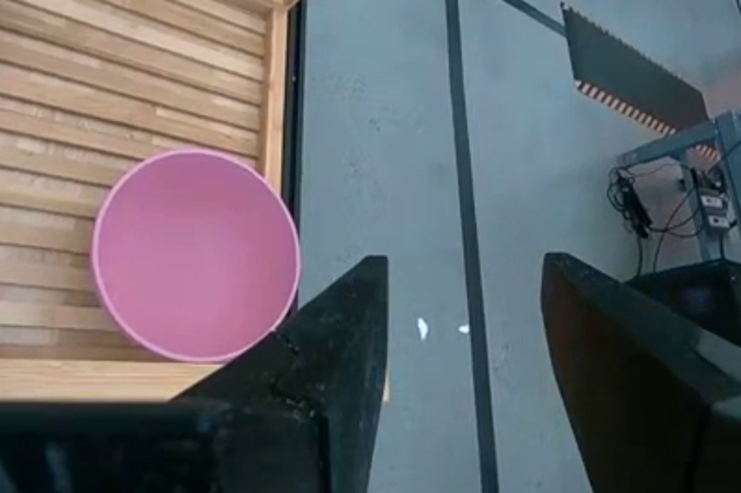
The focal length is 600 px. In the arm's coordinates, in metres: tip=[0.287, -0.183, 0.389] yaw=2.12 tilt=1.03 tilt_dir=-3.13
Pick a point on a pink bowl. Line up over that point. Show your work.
Pink bowl: at (194, 253)
Going straight down, the gripper lands at: (17, 418)
Error right in the picture ≈ 0.088 m
Error up in the picture ≈ 0.126 m
Picture right, in the arm's axes = (cos(yaw), sin(yaw)) = (cos(2.12), sin(2.12)) = (-0.522, 0.853)
Picture up, in the arm's axes = (-sin(yaw), cos(yaw)) = (-0.853, -0.522)
Move = error right × picture right + error up × picture up = 0.088 × (-0.522, 0.853) + 0.126 × (-0.853, -0.522) = (-0.153, 0.009) m
Target = tip + move = (0.287, -0.183) + (-0.153, 0.009) = (0.134, -0.174) m
Distance to move = √((-0.153)² + 0.009²) = 0.153 m
Already lined up (within 0.02 m)? 0.153 ≥ 0.02, so no
